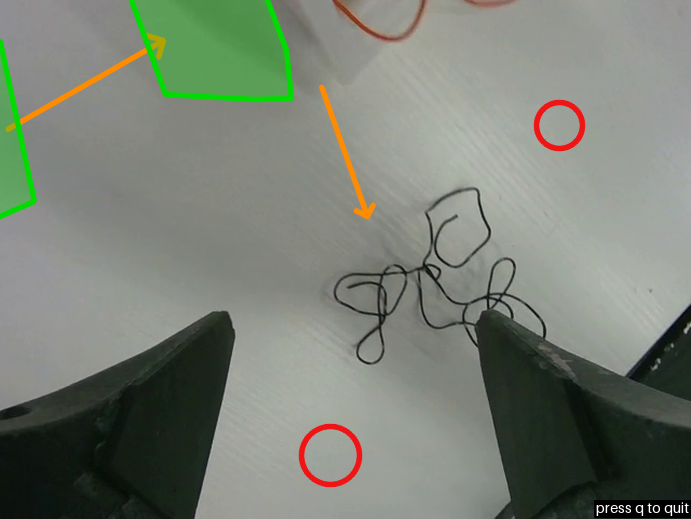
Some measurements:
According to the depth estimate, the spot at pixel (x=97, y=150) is 0.226 m from the camera.
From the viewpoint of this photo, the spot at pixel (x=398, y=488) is 0.301 m away.
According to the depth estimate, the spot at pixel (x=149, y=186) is 0.233 m from the camera.
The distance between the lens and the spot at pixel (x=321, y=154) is 0.243 m.
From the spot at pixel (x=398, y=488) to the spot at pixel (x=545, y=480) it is 0.230 m.
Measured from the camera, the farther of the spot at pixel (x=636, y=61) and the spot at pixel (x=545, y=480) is the spot at pixel (x=636, y=61).
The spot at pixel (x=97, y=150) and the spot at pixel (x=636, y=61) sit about 0.293 m from each other.
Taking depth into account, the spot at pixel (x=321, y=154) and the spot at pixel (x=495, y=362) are 0.151 m apart.
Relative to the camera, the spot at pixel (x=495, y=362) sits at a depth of 0.130 m.
